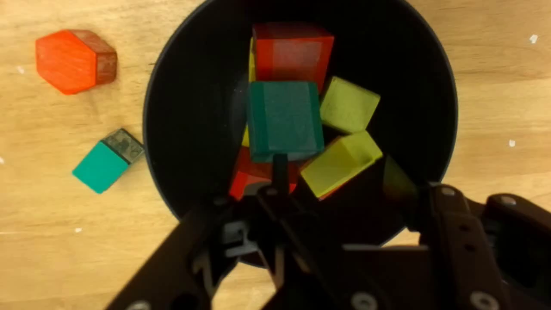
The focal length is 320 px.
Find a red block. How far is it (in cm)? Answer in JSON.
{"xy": [297, 55], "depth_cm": 16.9}
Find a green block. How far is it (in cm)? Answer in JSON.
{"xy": [286, 120], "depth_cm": 16.4}
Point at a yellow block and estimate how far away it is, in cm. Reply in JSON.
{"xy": [337, 166], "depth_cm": 19.4}
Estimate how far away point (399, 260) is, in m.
0.09
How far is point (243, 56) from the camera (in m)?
0.21
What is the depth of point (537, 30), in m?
0.22
